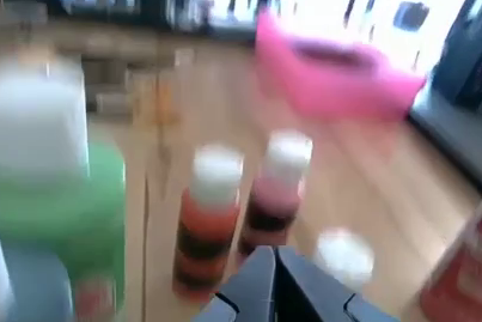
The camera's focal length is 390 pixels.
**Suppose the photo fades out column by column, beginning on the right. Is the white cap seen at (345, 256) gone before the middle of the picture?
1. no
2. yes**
2

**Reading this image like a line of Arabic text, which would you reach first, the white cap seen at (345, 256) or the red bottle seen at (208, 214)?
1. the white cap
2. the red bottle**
1

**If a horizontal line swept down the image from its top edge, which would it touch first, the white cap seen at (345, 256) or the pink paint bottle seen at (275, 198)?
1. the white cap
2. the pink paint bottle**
2

